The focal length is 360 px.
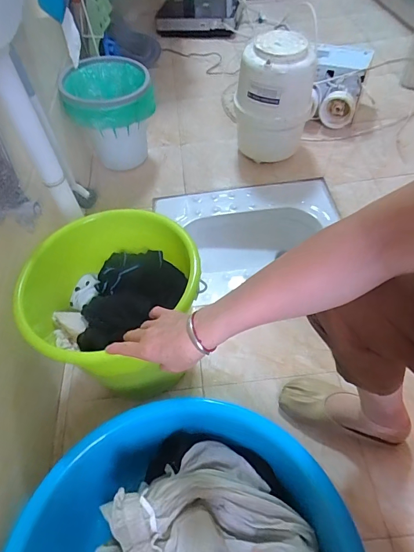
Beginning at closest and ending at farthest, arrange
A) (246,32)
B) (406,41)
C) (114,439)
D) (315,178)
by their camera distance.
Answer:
(114,439), (315,178), (406,41), (246,32)

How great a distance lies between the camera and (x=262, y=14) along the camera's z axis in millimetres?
1742

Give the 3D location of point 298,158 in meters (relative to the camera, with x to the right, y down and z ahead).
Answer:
(0.304, -0.388, 1.197)

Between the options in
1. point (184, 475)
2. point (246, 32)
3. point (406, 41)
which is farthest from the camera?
point (246, 32)

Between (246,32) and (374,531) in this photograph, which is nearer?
(374,531)

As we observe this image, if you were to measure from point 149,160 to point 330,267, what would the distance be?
1.000 m

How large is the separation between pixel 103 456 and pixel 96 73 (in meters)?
1.054

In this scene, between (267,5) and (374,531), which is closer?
(374,531)

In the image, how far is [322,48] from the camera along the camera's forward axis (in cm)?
121.1

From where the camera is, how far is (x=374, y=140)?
124.1 centimetres

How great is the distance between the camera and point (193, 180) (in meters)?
1.208

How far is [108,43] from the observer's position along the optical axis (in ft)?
4.331

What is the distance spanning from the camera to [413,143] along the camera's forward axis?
1.167 meters

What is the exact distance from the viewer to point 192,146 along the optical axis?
1.302 m

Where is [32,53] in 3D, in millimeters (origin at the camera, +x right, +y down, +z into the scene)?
(-469, -597, 972)

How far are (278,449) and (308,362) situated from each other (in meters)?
0.265

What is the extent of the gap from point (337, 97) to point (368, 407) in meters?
1.028

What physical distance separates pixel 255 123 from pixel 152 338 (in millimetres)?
835

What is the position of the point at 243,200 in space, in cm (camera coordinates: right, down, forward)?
(11.3, -23.4, 112.8)

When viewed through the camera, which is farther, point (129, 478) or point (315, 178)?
point (315, 178)

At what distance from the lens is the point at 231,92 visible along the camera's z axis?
4.663 ft

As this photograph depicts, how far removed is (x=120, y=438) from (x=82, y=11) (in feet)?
4.100

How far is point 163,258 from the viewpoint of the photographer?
762 millimetres
